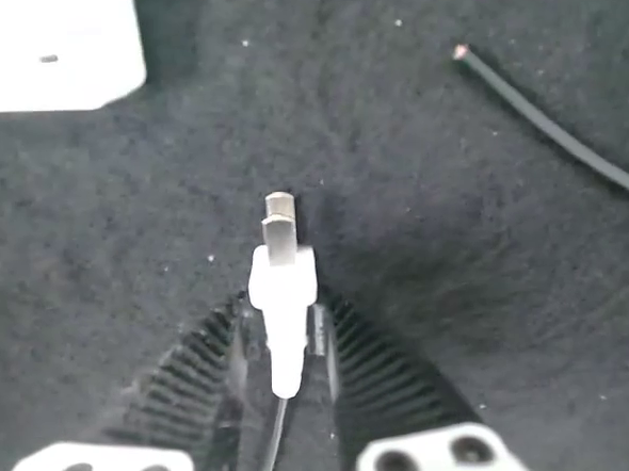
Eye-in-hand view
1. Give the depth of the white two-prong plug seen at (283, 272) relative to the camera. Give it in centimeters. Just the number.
11.2
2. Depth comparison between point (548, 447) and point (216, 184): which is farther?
point (548, 447)
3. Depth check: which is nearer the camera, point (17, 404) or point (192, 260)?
point (192, 260)
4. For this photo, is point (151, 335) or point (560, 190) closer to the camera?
point (560, 190)
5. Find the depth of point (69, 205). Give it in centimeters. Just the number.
11.7
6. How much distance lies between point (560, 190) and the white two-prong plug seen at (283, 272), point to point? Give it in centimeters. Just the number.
6.5
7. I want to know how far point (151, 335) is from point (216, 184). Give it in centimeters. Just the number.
5.1
